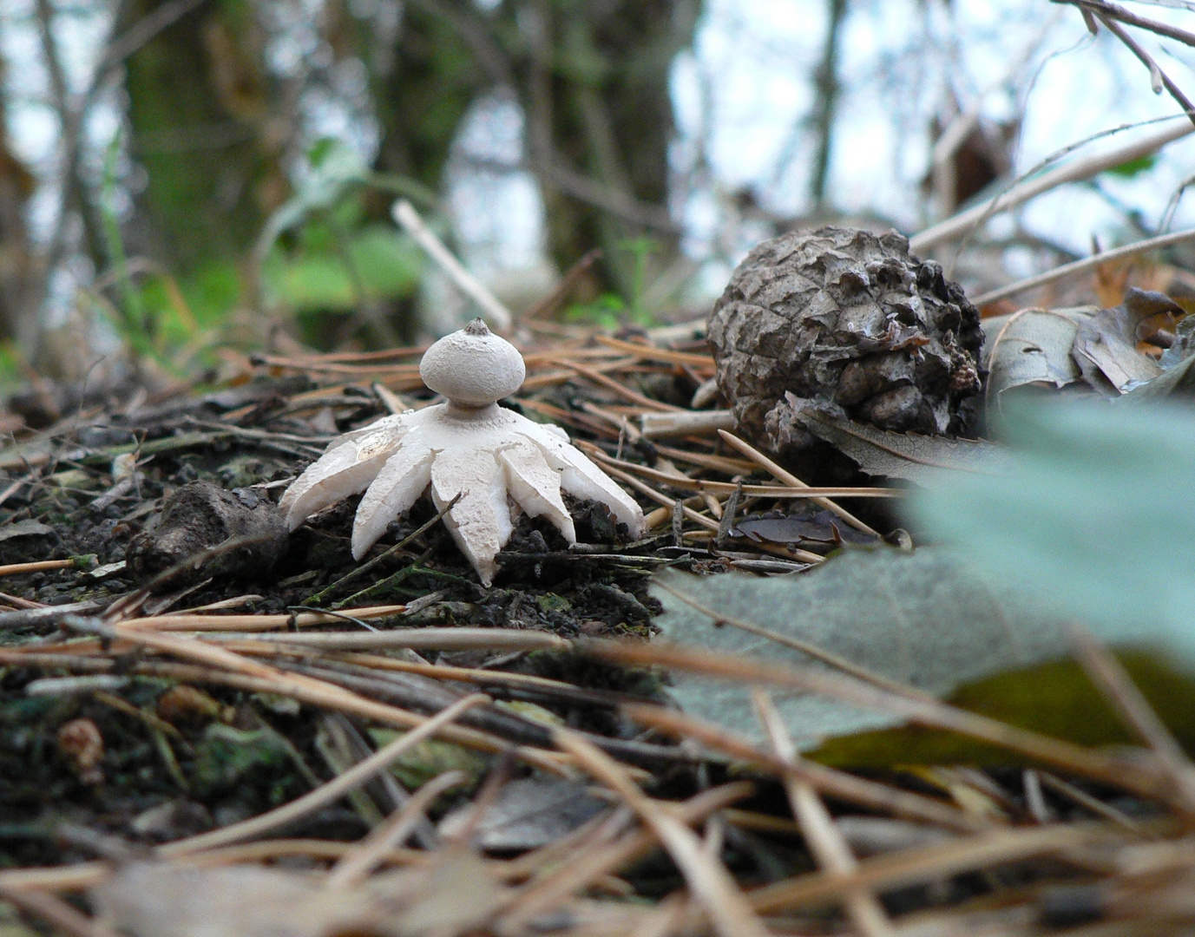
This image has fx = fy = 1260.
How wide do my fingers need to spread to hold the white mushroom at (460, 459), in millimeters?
Roughly 40 millimeters.
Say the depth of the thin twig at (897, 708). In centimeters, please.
Roughly 10.2 centimeters.
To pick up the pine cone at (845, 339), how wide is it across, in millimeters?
Roughly 37 millimeters.
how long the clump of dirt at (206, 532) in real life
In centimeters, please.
Roughly 2.0 centimeters.
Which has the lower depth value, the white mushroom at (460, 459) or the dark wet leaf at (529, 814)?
The dark wet leaf.
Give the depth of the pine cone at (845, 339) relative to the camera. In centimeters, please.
Roughly 17.2 centimeters.
